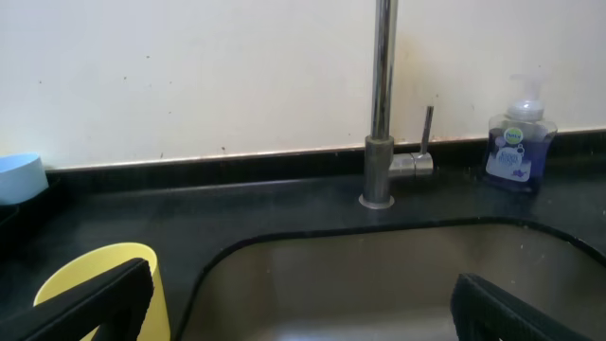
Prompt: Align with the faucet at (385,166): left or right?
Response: Right.

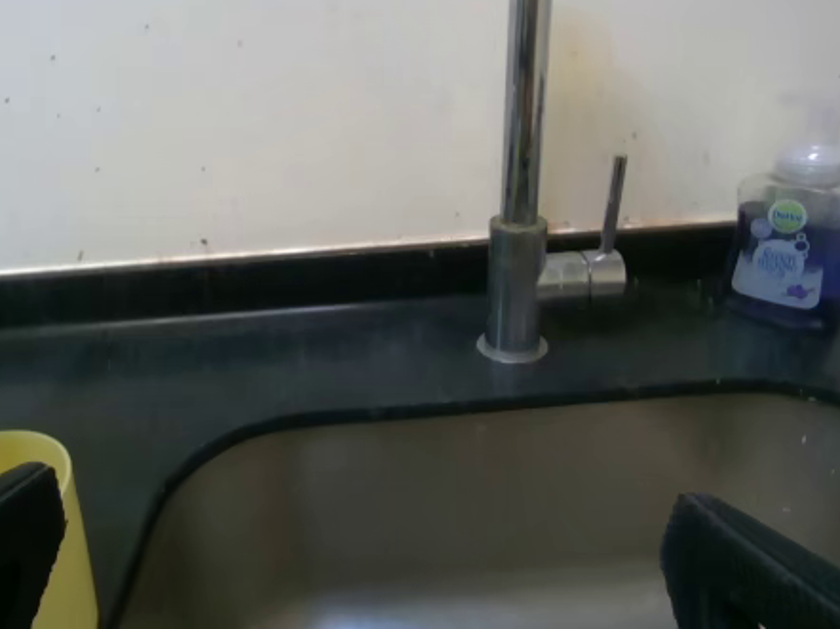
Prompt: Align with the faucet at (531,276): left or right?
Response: Right.

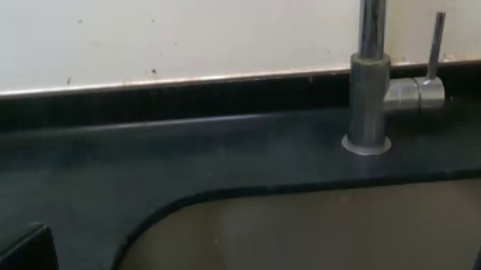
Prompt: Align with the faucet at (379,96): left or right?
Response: Right.

